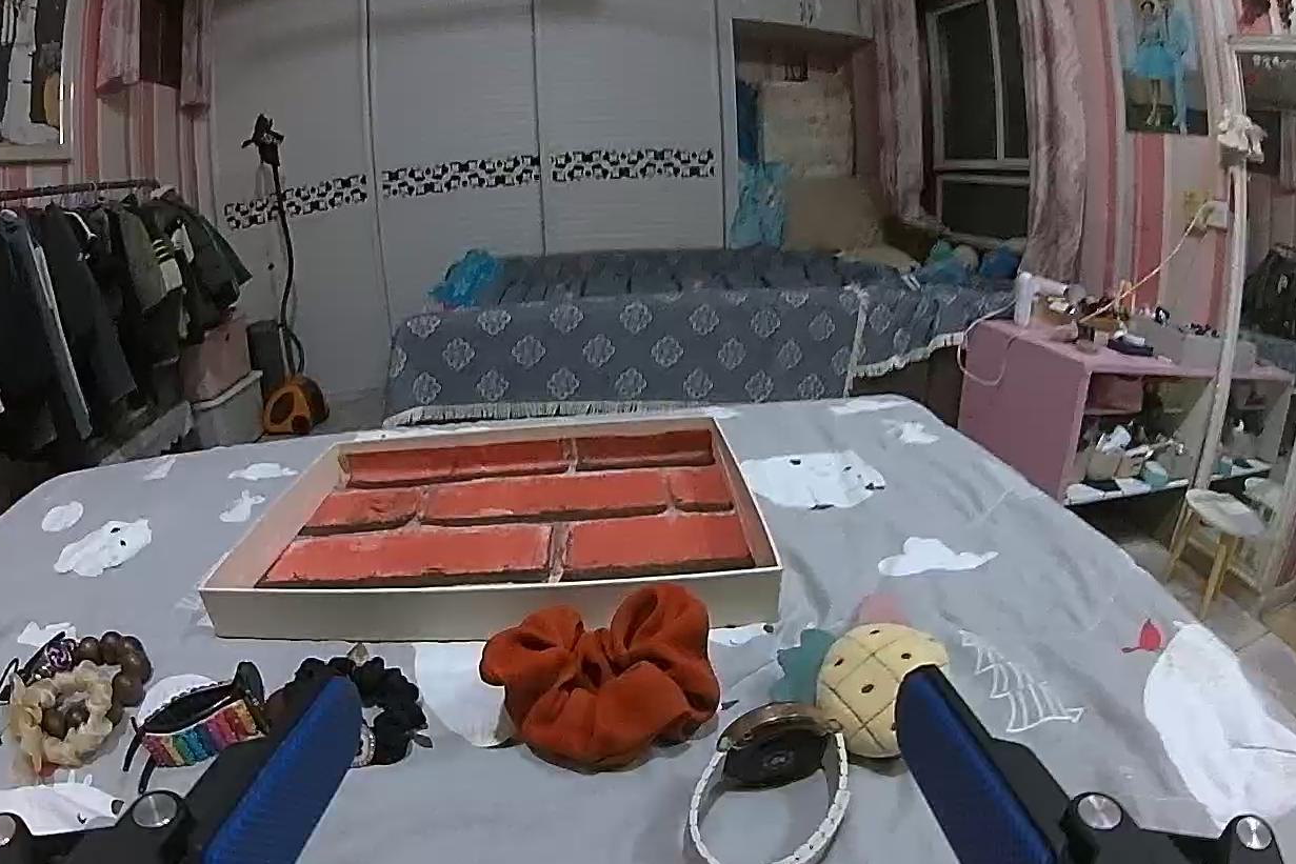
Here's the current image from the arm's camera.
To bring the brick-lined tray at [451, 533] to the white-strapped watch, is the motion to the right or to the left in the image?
right
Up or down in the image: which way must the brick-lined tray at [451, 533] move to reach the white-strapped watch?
down
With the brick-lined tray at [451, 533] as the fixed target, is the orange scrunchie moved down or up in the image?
up
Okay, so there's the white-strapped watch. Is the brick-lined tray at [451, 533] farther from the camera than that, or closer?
farther
